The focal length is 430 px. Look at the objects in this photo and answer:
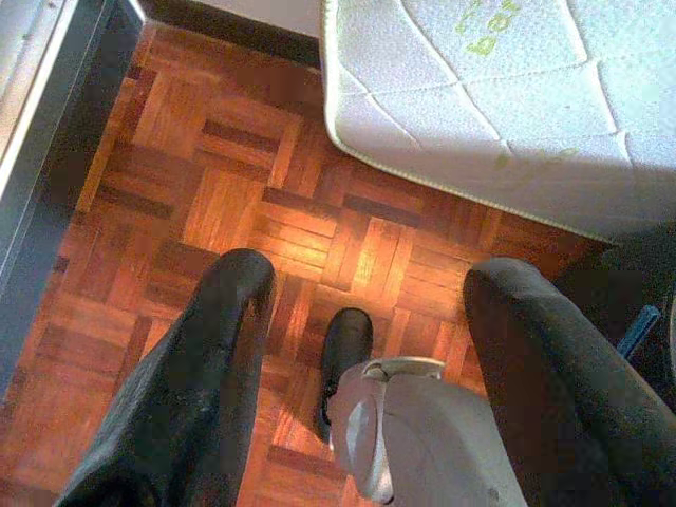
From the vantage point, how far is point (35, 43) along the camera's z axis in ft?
1.703

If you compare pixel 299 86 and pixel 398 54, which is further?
pixel 299 86

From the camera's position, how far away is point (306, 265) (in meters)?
0.658

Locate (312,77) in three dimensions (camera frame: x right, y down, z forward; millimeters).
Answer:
(-46, -274, 674)

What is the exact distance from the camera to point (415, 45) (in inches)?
13.02

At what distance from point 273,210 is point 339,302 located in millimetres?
174

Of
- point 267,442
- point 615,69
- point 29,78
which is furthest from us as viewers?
point 267,442

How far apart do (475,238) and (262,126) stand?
37.2 centimetres

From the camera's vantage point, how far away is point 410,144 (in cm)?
52.5

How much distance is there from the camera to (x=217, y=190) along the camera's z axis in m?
0.659

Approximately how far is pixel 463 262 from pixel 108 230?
54.2cm

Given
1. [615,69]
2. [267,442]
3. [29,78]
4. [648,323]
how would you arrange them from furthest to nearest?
[267,442] → [29,78] → [648,323] → [615,69]

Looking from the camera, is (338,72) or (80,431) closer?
(338,72)

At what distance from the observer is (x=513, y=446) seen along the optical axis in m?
0.080

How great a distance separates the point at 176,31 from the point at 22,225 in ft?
1.232

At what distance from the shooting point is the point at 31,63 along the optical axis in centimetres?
51.7

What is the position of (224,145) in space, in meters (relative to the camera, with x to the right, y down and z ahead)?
(-0.181, -0.166, 0.665)

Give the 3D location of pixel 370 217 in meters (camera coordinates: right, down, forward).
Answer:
(0.044, -0.055, 0.668)

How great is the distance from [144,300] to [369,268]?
0.340 m

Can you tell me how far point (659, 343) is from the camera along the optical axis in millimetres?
377

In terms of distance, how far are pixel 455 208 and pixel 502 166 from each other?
0.556 ft

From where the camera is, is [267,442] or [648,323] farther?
[267,442]

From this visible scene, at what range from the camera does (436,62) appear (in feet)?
1.128
